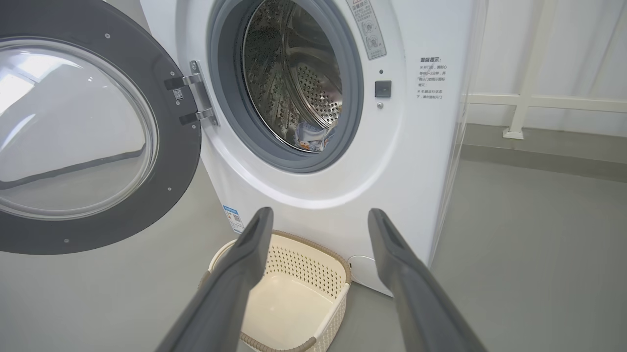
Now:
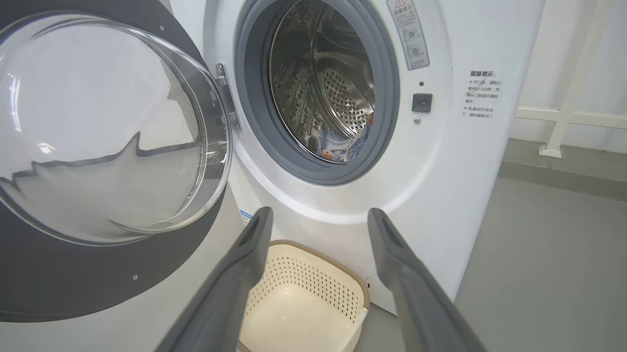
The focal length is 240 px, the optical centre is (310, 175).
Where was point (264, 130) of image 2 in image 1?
[241, 124]
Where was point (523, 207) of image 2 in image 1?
[490, 186]
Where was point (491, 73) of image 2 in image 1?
[437, 59]
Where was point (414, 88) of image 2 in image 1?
[375, 76]
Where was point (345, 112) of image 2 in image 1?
[320, 105]
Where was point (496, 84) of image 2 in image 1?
[443, 68]
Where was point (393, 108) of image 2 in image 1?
[359, 95]
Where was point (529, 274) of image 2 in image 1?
[496, 245]
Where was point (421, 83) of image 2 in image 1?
[381, 71]
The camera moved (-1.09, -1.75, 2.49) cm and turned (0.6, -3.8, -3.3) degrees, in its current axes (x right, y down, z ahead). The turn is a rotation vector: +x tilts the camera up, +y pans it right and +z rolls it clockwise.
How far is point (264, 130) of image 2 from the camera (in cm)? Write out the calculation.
Same point in image 1: (241, 124)
Lens distortion: small
Corrected for the turn = (241, 124) rotated by (-0.6, 3.8, 3.3) degrees = (261, 124)
Parallax in y = 124 - 130 = -6 px, too small to triangulate
Estimated depth ≈ 50.9 cm
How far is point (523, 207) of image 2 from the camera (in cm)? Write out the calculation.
Same point in image 1: (490, 186)
Lens distortion: too large to triangulate
Estimated depth ≈ 71.2 cm
